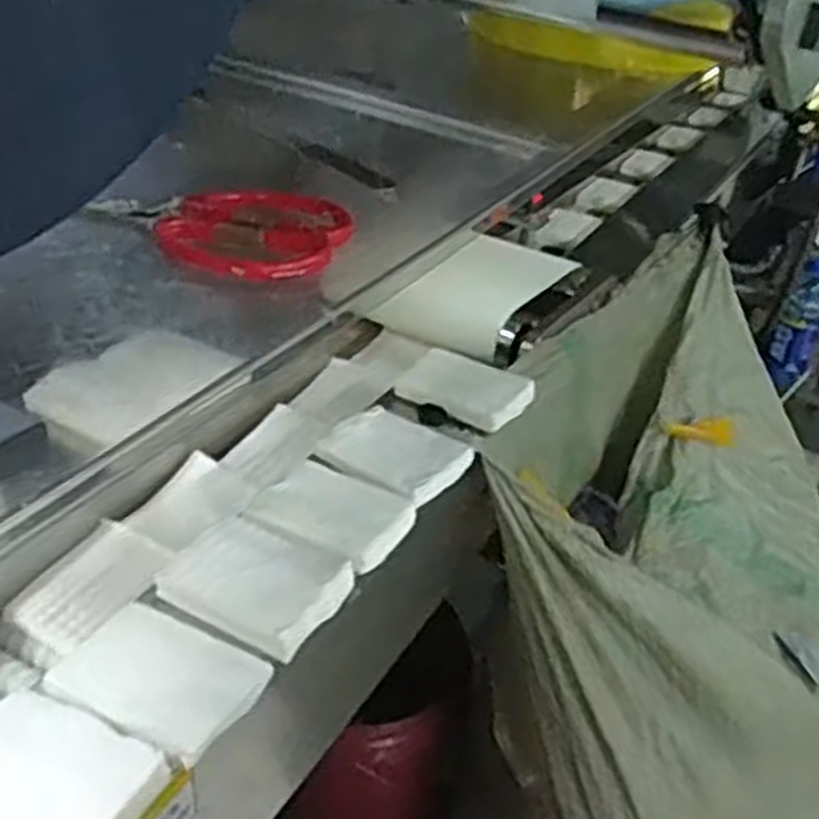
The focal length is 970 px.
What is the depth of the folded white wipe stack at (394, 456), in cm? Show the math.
Edge pixels: (335, 426), (456, 481)
True span ≈ 10.1 cm
Span in pixels = √((456 - 335)² + (481 - 426)²) = 133 px
Depth = focal length · true span / span in pixels = 970 · 10.1 / 133 = 73.7 cm
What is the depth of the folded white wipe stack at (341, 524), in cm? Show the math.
Edge pixels: (265, 488), (390, 554)
True span ≈ 9.8 cm
Span in pixels = √((390 - 265)² + (554 - 488)²) = 141 px
Depth = focal length · true span / span in pixels = 970 · 9.8 / 141 = 67.4 cm
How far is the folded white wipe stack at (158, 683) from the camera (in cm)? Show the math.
Edge pixels: (43, 686), (272, 667)
True span ≈ 12.6 cm
Span in pixels = √((272 - 43)² + (686 - 667)²) = 230 px
Depth = focal length · true span / span in pixels = 970 · 12.6 / 230 = 53.1 cm
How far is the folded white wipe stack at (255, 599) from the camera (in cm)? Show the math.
Edge pixels: (190, 545), (329, 619)
True span ≈ 9.9 cm
Span in pixels = √((329 - 190)² + (619 - 545)²) = 157 px
Depth = focal length · true span / span in pixels = 970 · 9.9 / 157 = 61.2 cm
